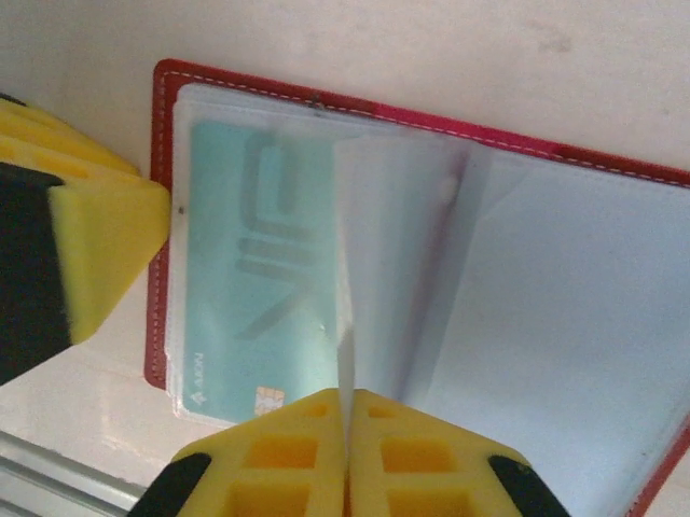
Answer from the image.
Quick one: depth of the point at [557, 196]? 0.102 meters
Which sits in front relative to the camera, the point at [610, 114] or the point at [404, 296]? the point at [610, 114]
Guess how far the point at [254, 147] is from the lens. 0.109 meters
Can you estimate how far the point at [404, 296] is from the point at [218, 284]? 0.055 meters
